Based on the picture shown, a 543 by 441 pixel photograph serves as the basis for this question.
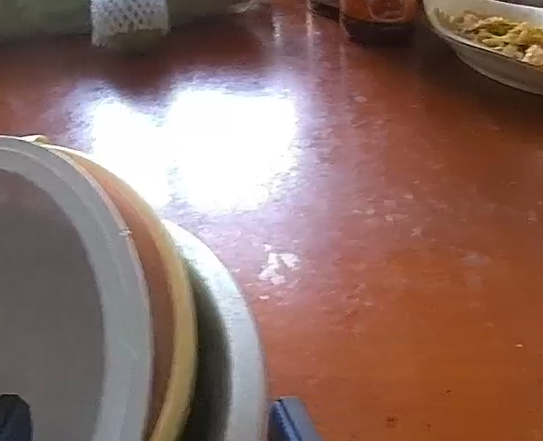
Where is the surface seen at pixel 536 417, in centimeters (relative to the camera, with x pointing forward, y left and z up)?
(14.1, -9.4, -6.1)

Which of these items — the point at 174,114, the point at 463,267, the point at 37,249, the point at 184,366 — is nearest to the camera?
the point at 184,366

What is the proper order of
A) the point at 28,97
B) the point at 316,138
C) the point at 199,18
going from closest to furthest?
the point at 316,138
the point at 28,97
the point at 199,18

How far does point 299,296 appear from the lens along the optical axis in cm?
18.2

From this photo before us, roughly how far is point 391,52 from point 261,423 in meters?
0.32

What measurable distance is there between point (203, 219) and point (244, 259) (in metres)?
0.03

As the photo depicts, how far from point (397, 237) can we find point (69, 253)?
0.454 ft

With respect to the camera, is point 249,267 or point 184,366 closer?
point 184,366

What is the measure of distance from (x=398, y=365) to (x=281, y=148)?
134 millimetres

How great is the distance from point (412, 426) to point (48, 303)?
4.51 inches

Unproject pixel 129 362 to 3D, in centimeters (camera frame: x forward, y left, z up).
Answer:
(7.7, 2.4, -2.4)

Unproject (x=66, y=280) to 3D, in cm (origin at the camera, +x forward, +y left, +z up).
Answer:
(11.3, 5.1, -1.5)

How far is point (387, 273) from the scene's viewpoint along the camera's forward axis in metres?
0.19

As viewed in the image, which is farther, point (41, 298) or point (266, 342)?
point (266, 342)

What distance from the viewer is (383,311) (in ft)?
0.58

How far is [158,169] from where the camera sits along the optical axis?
0.24m

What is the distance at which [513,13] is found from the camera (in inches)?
15.04

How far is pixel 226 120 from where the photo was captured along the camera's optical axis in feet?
0.92

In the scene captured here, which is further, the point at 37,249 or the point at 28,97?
the point at 28,97

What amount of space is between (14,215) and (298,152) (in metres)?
0.17

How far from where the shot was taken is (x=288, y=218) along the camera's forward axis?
21.5 centimetres

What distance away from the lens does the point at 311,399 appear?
150 mm

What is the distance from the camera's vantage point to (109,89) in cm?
32.4
